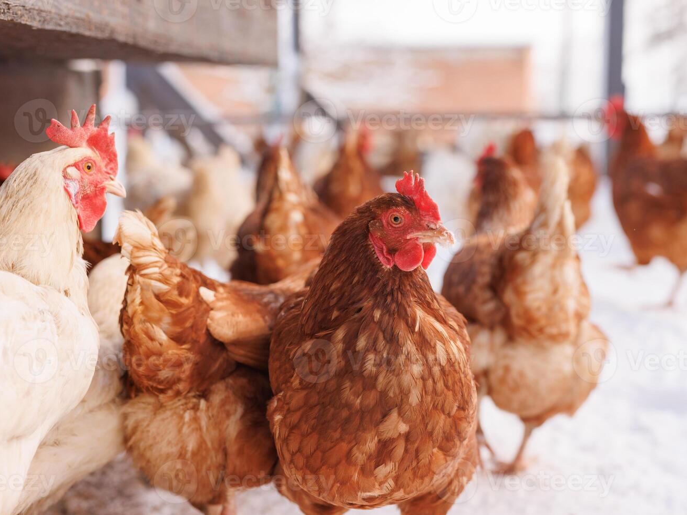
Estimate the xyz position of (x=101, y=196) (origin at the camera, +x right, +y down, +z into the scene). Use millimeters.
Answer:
(-666, -167, 1556)

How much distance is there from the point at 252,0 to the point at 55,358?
2.51 m

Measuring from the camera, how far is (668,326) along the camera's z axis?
3901 millimetres

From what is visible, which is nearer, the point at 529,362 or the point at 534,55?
the point at 529,362

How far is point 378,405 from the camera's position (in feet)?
4.53

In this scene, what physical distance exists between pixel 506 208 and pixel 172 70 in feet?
20.2

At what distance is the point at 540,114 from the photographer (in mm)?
7117

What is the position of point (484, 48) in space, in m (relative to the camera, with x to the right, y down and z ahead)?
(3.61, -5.35, 14.27)

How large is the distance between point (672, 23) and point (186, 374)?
35.2 feet

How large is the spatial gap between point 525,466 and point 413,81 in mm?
11810

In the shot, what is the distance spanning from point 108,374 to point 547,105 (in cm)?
1483

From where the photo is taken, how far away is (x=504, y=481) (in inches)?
91.0

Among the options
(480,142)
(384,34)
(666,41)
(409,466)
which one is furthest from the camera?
(384,34)

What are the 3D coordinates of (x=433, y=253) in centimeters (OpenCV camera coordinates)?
(23, -1, 146)

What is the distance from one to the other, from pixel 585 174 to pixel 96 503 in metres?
5.09

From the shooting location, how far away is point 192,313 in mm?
1682

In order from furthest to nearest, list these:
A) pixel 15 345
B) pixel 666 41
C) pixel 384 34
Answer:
pixel 384 34 → pixel 666 41 → pixel 15 345

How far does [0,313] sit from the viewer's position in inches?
47.0

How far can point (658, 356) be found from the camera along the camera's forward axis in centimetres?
343

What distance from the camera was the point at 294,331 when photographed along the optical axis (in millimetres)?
1611

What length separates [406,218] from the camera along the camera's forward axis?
136 centimetres

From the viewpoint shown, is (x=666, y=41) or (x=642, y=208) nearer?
(x=642, y=208)
